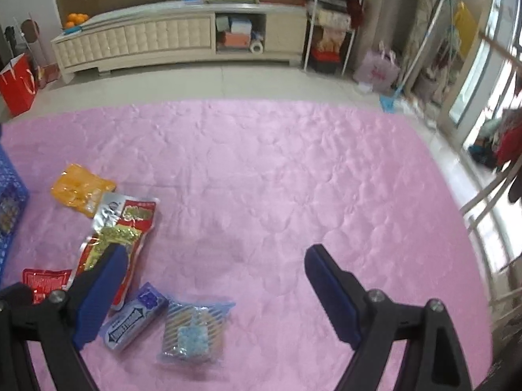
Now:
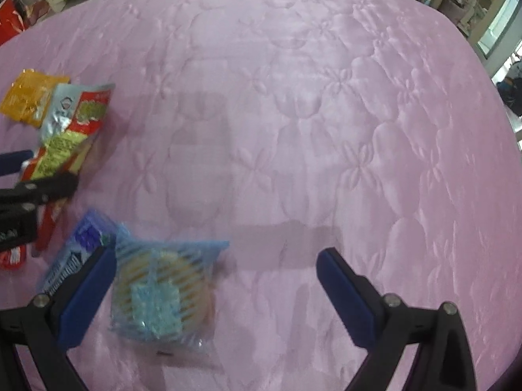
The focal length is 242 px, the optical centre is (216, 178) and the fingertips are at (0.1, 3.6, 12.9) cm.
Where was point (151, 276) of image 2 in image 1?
[193, 320]
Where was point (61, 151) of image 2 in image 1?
[115, 238]
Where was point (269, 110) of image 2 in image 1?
[257, 227]
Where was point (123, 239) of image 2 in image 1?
[173, 301]
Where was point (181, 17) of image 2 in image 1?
[198, 148]
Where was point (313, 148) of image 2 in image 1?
[283, 251]
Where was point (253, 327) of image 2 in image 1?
[249, 353]
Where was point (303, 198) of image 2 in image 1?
[277, 280]
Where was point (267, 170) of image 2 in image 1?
[255, 264]
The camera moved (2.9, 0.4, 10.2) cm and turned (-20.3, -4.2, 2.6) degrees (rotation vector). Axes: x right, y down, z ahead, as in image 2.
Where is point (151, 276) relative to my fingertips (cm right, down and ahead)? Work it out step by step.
Same point in image 1: (193, 320)
Lens distortion: large, but it has little effect on this depth
Corrected for the turn = (193, 320) rotated by (20.3, 4.2, -2.6) degrees = (217, 221)
Parallax in x = 217 − 151 = 66 px
Pixels from centre = 217 − 216 = 1 px
Depth = (focal length × move right − pixels from centre × move ahead) / parallax = (242 × 2.9 − 1 × 10.2) / 66 = (701.8 − 10.2) / 66 = 691.6 / 66 = 10.5 cm
Right of the camera ≈ -3.1 cm
Down from the camera ≈ 4.6 cm
From the fingertips = (right, down, depth) − fingertips = (-3.1, 4.6, 10.5) − (0.1, 3.6, 12.9) = (-3.2, 1.0, -2.4) cm
Is that point where the fingertips would close? maybe
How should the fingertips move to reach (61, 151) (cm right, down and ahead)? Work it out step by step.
Same point in image 1: (115, 238)
Lens distortion: too large to triangulate
Depth ≈ 15.3 cm
Right of the camera ≈ -11.6 cm
Down from the camera ≈ -2.1 cm
From the fingertips = (right, down, depth) − fingertips = (-11.6, -2.1, 15.3) − (0.1, 3.6, 12.9) = (-11.7, -5.7, 2.4) cm
Is that point where the fingertips would close? no
